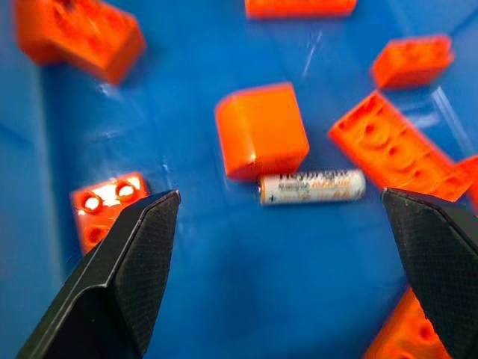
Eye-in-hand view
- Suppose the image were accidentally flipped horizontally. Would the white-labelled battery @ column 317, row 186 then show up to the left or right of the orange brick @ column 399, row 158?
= right
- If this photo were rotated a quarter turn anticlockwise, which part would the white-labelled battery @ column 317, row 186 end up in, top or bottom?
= top
